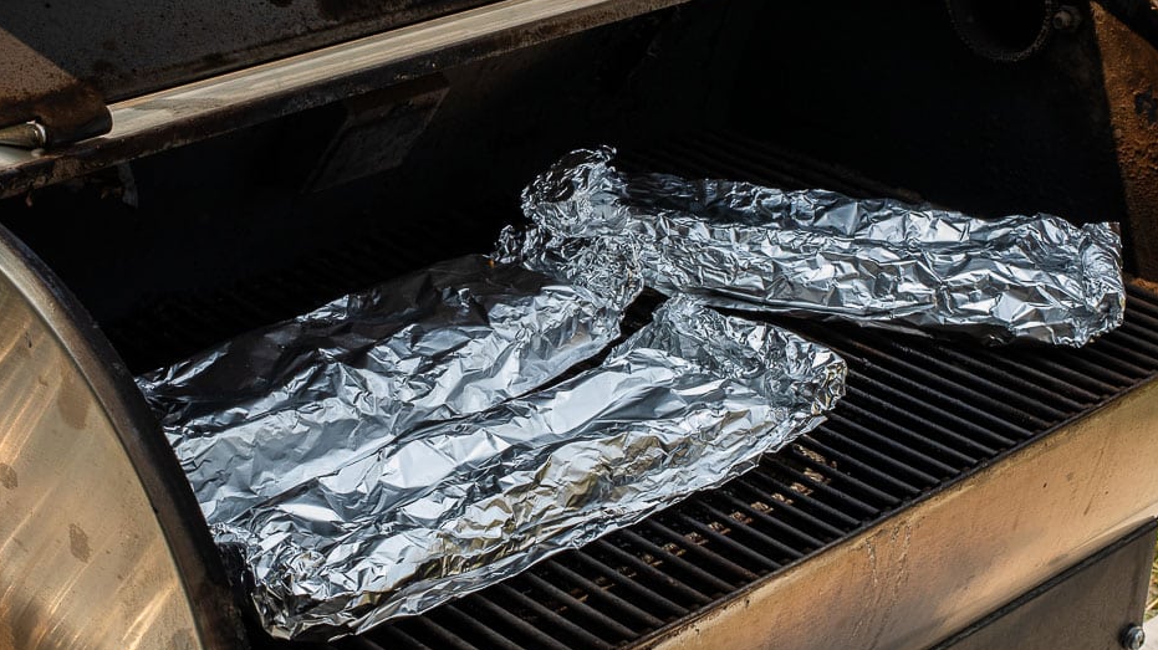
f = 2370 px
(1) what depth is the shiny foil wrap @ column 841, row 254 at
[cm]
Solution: Maybe 162.0 centimeters.
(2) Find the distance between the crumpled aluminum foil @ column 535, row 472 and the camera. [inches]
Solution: Its depth is about 53.5 inches.
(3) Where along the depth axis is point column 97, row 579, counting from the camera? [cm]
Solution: Looks like 114.7 centimeters.
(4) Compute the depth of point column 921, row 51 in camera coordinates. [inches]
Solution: I'd say 69.8 inches.
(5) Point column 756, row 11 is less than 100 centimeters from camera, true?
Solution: No.
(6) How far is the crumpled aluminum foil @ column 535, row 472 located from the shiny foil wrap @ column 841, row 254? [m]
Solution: I'd say 0.356 meters.
